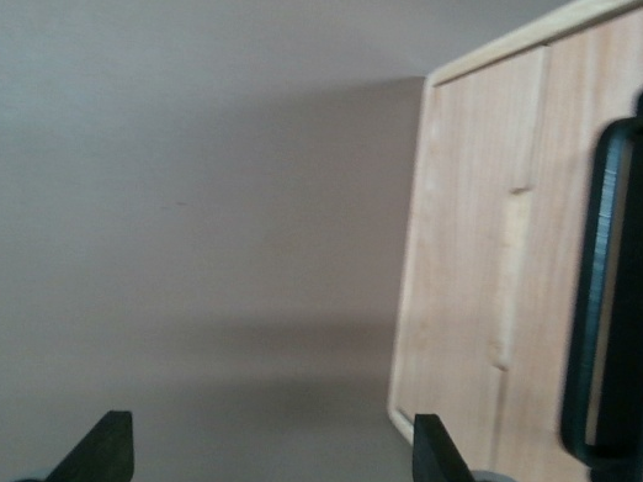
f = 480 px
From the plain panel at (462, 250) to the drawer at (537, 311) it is 9.2cm.
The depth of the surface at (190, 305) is 41.7cm.
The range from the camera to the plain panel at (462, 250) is 37.6cm.
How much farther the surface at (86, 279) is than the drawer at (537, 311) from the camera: 9.8cm.
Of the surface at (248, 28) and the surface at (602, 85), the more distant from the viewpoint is the surface at (248, 28).
